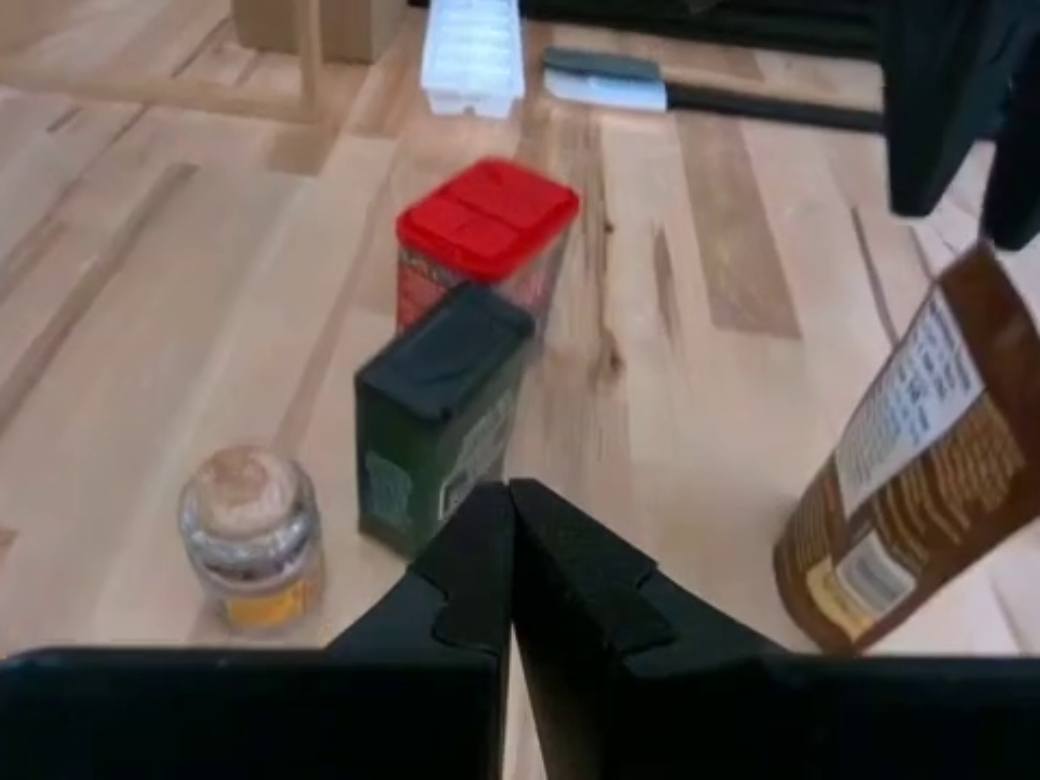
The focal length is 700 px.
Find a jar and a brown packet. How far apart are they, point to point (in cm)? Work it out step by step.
Jar: pixel (252, 521), depth ≈ 19.2 cm
Brown packet: pixel (973, 443), depth ≈ 16.9 cm
Gap in the image plane ≈ 18.2 cm
Depth gap = 19.2 − 16.9 = 2.3 cm
Straight-line distance = √(gap in the image plane² + depth gap²) = √(18.2² + 2.3²) = 18.3 cm
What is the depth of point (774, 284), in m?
0.368
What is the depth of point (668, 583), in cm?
7.1
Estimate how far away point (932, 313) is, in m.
0.195
